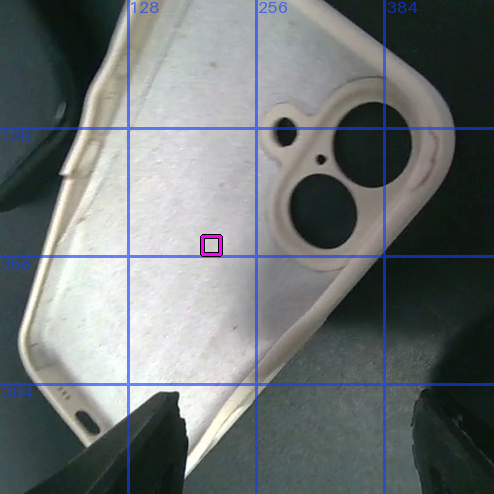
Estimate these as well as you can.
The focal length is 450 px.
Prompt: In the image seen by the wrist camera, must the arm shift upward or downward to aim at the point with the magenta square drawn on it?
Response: up

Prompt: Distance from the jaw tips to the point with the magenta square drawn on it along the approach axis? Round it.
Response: 4 cm

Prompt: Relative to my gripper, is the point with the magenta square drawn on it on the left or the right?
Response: left

